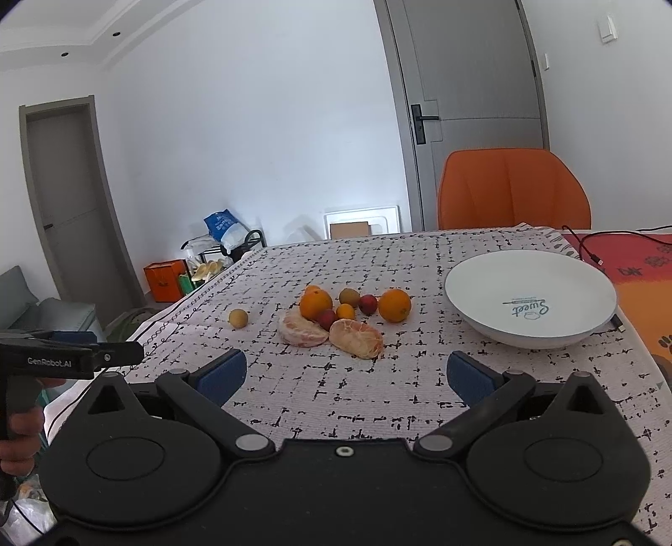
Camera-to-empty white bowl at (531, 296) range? 33.8 centimeters
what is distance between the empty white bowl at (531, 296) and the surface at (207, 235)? 223.4 centimeters
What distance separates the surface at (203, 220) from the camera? 222.1 centimeters
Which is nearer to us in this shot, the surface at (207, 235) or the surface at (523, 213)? The surface at (523, 213)
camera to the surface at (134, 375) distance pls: 32.1 centimeters
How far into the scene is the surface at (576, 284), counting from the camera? 30.9 centimeters
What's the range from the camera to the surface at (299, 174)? 190.9 centimeters
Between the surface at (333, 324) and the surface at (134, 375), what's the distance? 26.9 centimeters
